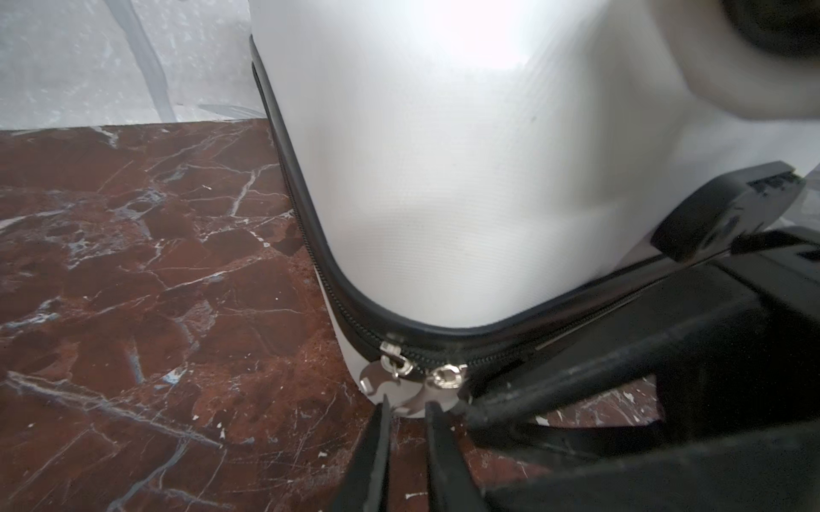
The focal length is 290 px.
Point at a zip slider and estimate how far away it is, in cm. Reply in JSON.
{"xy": [394, 367], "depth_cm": 10.3}
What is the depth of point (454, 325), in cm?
9.3
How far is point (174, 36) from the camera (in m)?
0.374
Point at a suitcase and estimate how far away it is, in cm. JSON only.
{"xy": [493, 139], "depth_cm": 6.4}
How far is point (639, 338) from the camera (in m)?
0.072
